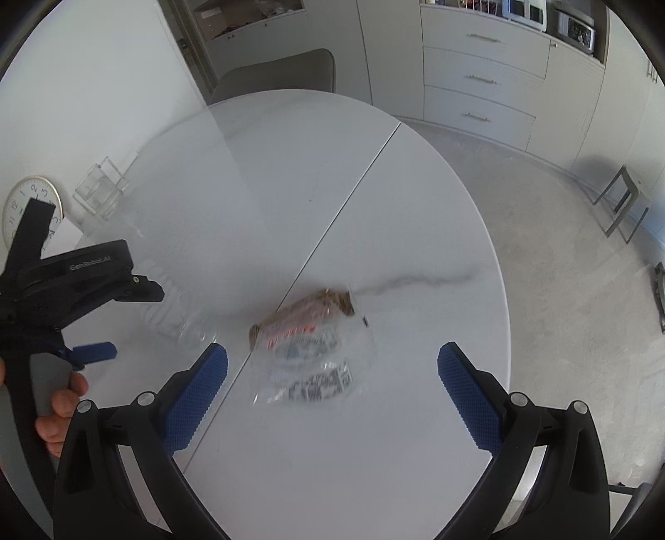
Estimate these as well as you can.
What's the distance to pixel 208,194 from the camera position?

Somewhere near 354 mm.

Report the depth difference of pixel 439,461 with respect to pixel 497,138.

-1165 mm, approximately.

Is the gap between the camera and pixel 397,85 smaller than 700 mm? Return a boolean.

False

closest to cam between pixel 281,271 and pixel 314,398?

Pixel 314,398 is closest.

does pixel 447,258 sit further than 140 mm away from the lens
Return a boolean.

True

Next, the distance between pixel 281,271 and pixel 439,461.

I'd say 231 mm.

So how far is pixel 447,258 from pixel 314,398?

Looks like 176 mm.

